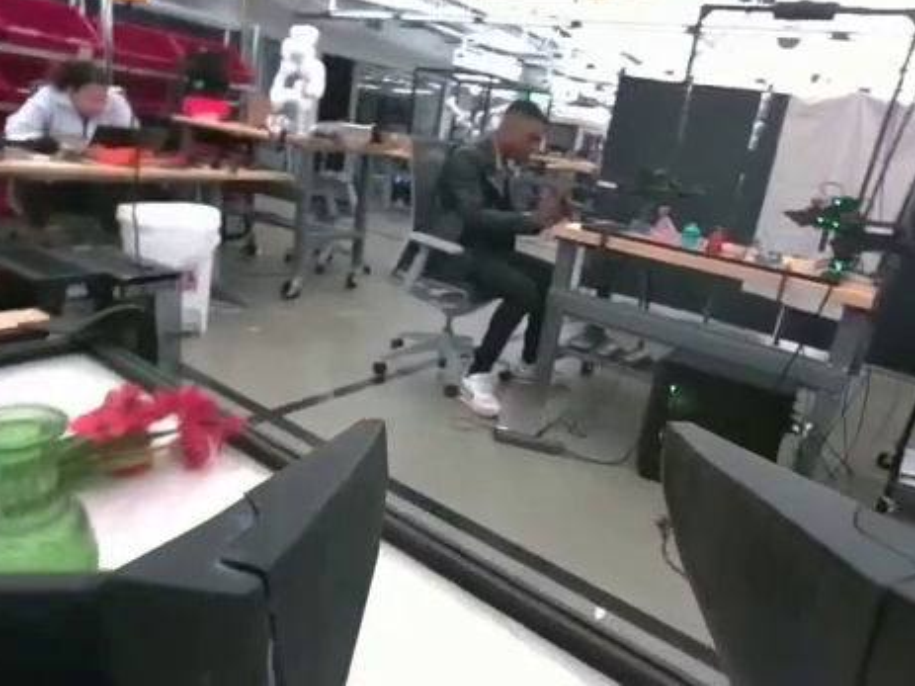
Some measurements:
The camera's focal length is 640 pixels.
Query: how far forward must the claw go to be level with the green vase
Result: about 17.7 centimeters
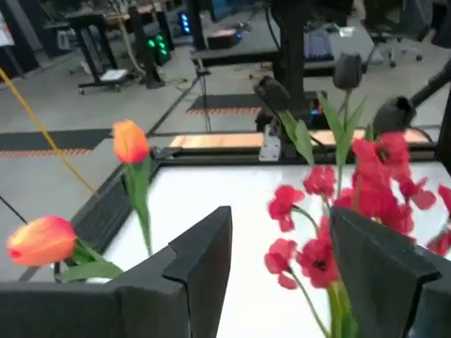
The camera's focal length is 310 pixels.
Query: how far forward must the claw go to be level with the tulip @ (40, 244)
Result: about 9.5 centimeters
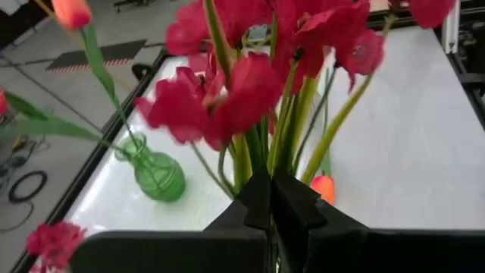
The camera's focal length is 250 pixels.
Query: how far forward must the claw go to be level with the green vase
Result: about 24.9 centimeters
